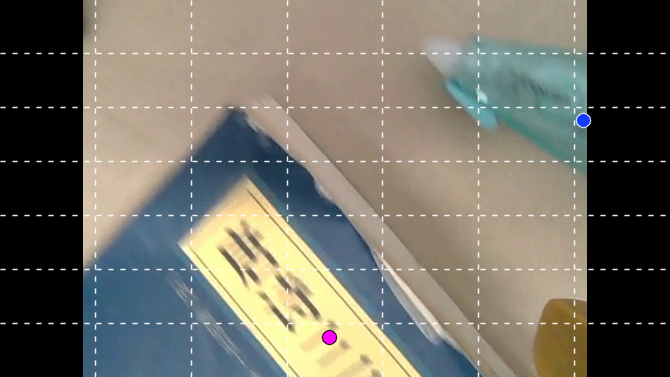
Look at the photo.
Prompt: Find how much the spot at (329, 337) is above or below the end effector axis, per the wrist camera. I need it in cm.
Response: 3.1 centimeters down.

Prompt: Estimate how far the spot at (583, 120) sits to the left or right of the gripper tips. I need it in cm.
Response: 6.4 centimeters to the right.

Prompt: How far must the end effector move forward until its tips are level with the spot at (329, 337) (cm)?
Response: 2.5 centimeters.

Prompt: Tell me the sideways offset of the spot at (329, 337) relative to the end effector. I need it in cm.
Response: 1.0 centimeters to the right.

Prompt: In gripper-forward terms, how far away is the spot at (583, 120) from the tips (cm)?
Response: 3.4 centimeters.

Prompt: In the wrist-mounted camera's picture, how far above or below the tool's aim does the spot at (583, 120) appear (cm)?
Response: 2.6 centimeters up.

